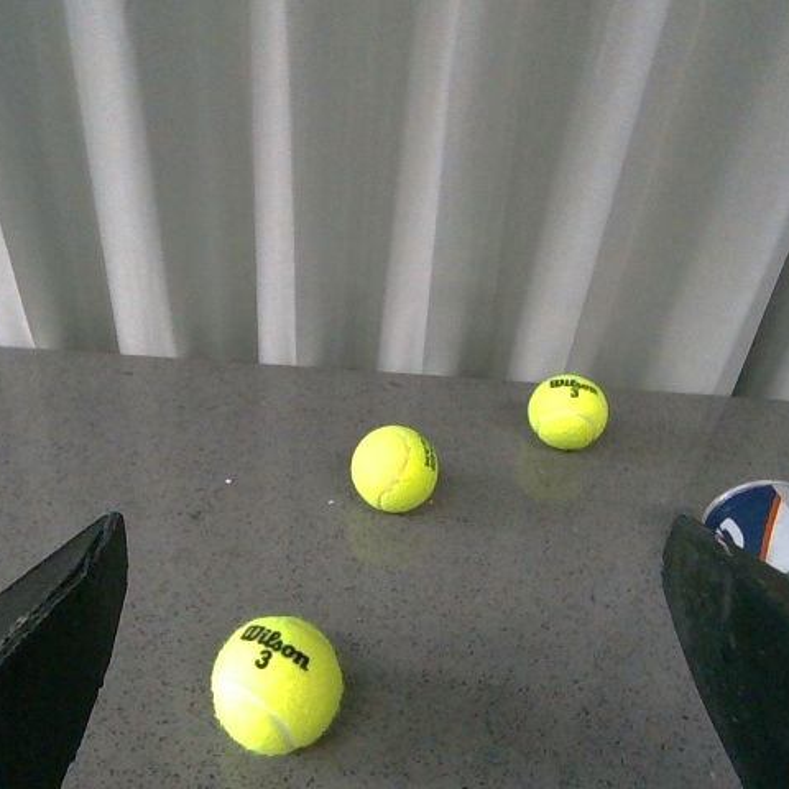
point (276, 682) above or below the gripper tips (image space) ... below
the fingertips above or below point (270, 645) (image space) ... above
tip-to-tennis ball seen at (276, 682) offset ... left by 3.5 centimetres, down by 20.9 centimetres, forward by 13.2 centimetres
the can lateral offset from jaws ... right by 24.0 centimetres
